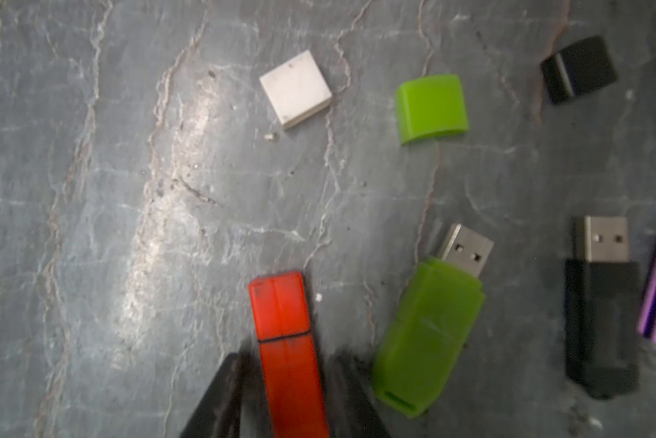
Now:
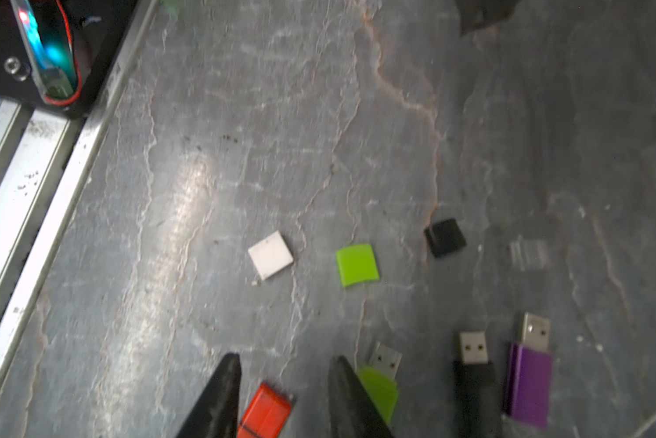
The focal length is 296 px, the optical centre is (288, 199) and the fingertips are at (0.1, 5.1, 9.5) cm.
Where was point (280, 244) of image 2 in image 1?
[312, 74]
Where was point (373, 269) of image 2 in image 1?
[460, 113]
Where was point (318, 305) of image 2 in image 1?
[365, 172]
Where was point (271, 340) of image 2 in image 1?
[292, 219]
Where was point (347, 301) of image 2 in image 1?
[409, 168]
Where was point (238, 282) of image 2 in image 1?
[244, 135]
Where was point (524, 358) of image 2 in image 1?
out of view
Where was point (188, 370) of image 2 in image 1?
[171, 255]
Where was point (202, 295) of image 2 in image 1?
[191, 152]
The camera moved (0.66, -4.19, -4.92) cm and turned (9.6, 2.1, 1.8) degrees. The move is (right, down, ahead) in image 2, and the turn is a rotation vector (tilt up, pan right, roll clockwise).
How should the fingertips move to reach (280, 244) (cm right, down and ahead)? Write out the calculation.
Match in image 1: (312, 74)
Lens distortion: small
Without the rotation = (312, 74) rotated by (-9.6, -2.1, -1.8) degrees = (297, 129)
Disparity in y = 129 − 244 = -115 px
Pixels from centre = 129 − 199 = -70 px
Depth = (focal length × move down − pixels from centre × move ahead) ÷ disparity = (296 × (-4.19) − (-70) × (-4.92)) ÷ (-115) = (-1240.24 − 344.4) ÷ (-115) = -1584.64 ÷ (-115) = 13.8 cm
Right of the camera ≈ -0.3 cm
Down from the camera ≈ 1.9 cm
From the fingertips = (right, down, depth) − fingertips = (-0.3, 1.9, 13.8) − (0.1, 5.1, 9.5) = (-0.4, -3.2, 4.3) cm
Between the fingers? no
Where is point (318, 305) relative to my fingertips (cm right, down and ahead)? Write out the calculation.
Match in image 1: (365, 172)
Lens distortion: small, but non-square pixels can throw off triangulation
Depth ≈ 14.8 cm
Right of the camera ≈ 1.5 cm
Down from the camera ≈ 4.9 cm
From the fingertips = (right, down, depth) − fingertips = (1.5, 4.9, 14.8) − (0.1, 5.1, 9.5) = (1.4, -0.2, 5.3) cm
Between the fingers? no
